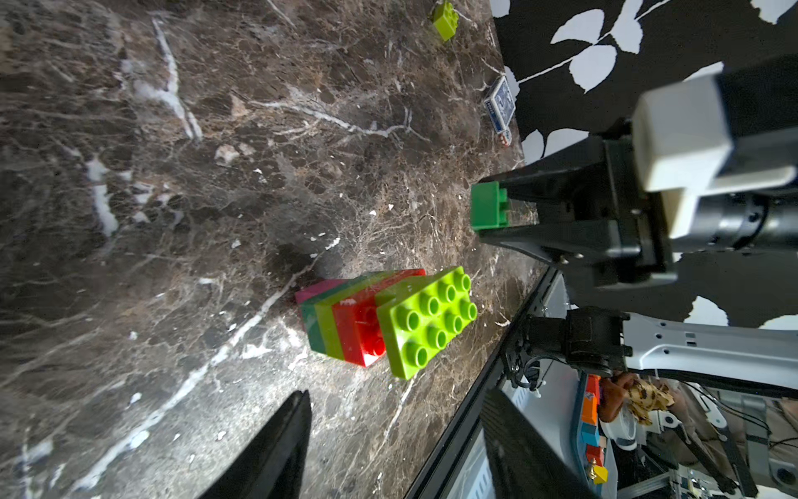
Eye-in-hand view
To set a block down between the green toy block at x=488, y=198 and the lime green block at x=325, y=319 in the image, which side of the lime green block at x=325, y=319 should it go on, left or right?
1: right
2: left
1: right
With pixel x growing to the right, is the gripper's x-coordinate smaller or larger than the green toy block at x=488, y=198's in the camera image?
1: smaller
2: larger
1: smaller
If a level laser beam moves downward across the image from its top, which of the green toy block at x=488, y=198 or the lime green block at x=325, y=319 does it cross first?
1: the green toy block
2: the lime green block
1: the green toy block
